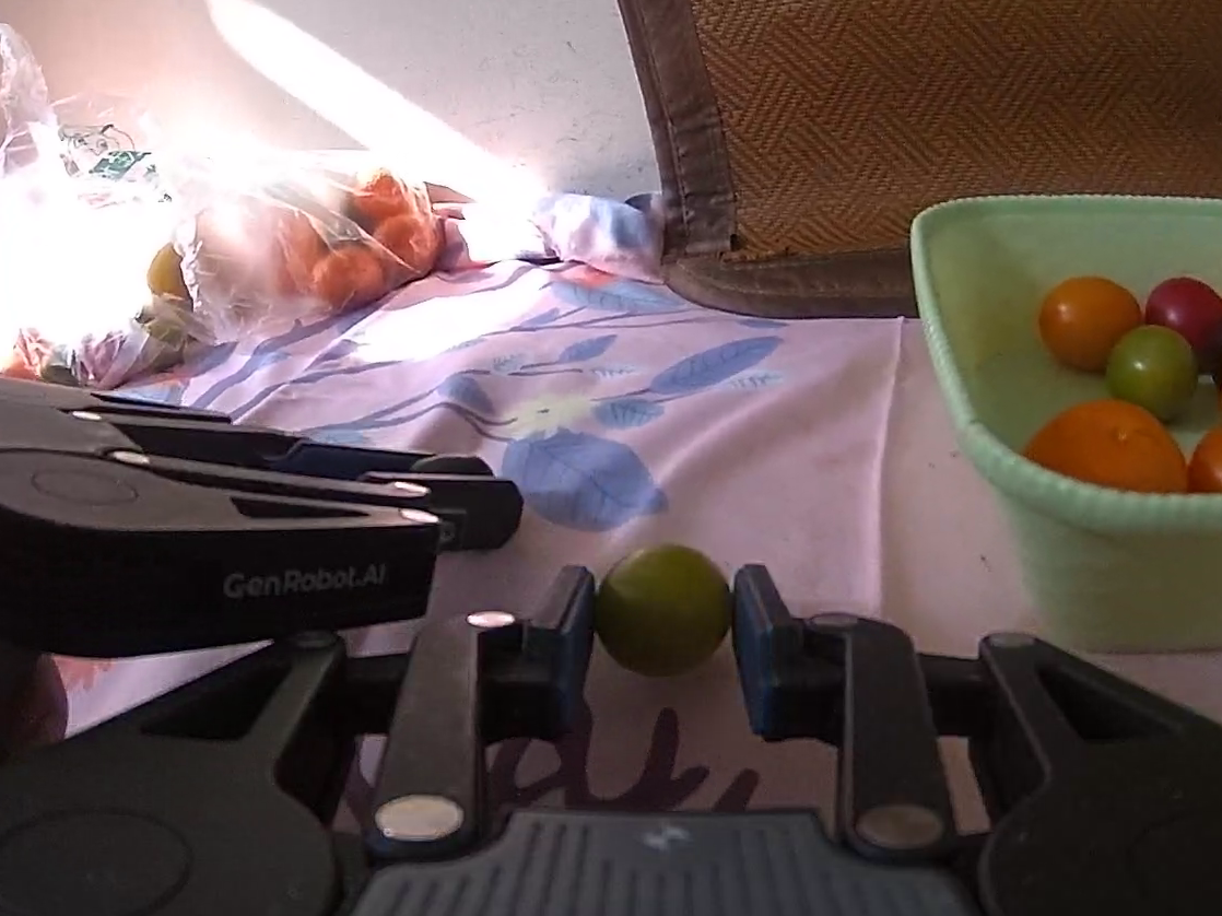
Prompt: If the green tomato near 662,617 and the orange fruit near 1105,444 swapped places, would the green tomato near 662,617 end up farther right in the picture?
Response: Yes

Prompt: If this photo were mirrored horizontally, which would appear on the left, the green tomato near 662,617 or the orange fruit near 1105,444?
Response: The orange fruit

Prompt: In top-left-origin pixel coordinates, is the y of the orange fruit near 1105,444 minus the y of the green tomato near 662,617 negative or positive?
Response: Negative

